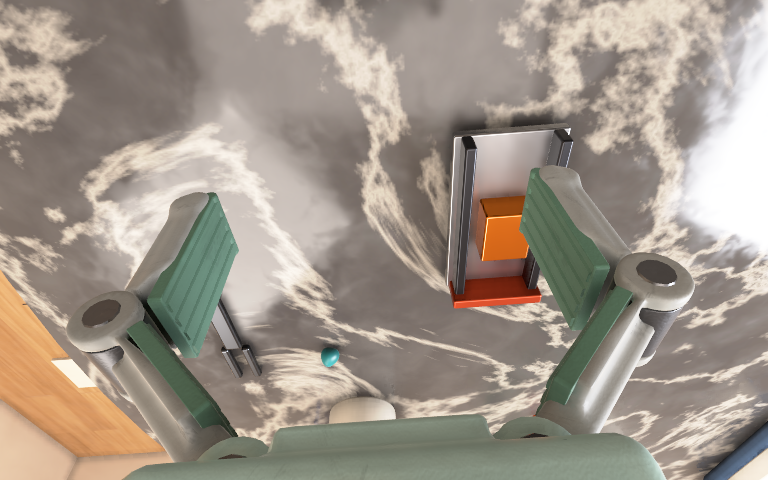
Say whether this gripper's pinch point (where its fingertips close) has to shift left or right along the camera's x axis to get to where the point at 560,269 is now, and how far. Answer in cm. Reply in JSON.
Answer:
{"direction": "right", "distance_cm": 5.0}

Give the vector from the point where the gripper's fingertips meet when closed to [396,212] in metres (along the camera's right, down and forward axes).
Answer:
(0.013, -0.012, 0.201)

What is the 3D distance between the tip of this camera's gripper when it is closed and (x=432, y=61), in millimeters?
165

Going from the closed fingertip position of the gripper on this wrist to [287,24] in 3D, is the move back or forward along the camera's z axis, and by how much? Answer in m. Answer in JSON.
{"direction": "forward", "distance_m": 0.108}

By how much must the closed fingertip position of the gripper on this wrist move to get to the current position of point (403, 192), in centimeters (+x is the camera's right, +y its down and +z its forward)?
(1.8, -2.7, 18.9)

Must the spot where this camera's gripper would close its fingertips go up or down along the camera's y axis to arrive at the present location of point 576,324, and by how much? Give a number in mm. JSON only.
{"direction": "down", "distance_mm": 32}

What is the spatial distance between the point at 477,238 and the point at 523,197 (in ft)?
0.15

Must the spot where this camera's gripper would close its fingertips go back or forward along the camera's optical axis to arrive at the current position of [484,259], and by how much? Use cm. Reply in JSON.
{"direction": "forward", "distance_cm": 18.7}

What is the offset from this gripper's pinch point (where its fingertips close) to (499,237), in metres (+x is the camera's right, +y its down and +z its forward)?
(0.088, 0.008, 0.172)

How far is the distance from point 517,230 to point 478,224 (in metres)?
0.03

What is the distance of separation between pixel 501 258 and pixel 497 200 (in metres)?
0.05

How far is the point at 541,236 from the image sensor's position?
0.403ft

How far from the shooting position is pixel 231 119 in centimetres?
28.0

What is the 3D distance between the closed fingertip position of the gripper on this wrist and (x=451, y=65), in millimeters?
168

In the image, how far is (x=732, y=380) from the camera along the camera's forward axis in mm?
535

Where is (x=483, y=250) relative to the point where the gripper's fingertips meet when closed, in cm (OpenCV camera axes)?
(7.9, 1.8, 18.1)

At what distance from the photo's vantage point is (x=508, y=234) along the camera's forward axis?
30.7 centimetres

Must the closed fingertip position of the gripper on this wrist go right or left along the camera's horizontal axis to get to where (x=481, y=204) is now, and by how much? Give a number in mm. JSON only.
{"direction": "right", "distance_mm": 75}

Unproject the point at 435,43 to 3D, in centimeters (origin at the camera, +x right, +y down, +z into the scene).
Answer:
(3.1, -12.0, 25.4)

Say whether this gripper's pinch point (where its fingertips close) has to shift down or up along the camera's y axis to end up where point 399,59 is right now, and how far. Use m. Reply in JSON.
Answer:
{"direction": "up", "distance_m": 0.103}
